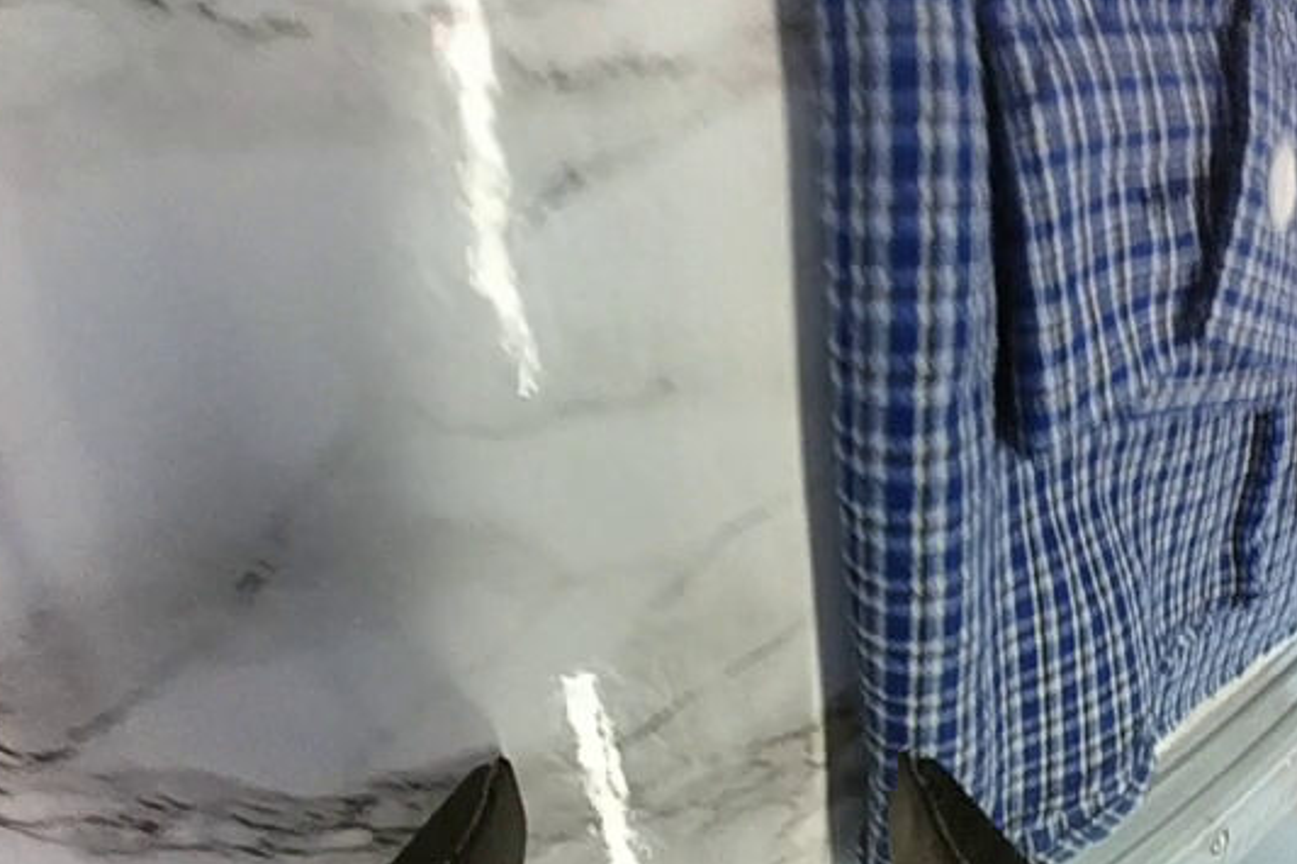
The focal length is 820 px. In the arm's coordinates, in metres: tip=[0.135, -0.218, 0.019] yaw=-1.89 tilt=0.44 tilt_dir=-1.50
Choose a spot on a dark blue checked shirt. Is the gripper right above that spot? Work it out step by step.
Dark blue checked shirt: at (1140, 35)
Spot straight below the gripper: (669, 747)
Error right in the picture ≈ 0.064 m
Error up in the picture ≈ 0.094 m
Picture right, in the arm's axes = (cos(yaw), sin(yaw)) = (cos(-1.89), sin(-1.89)) = (-0.314, -0.949)
Picture up, in the arm's axes = (-sin(yaw), cos(yaw)) = (0.949, -0.314)
Move = error right × picture right + error up × picture up = 0.064 × (-0.314, -0.949) + 0.094 × (0.949, -0.314) = (0.069, -0.090) m
Target = tip + move = (0.135, -0.218) + (0.069, -0.090) = (0.204, -0.308) m
Length of the move = √(0.069² + (-0.090)²) = 0.113 m
Lined up (within 0.02 m)? 0.113 ≥ 0.02, so no
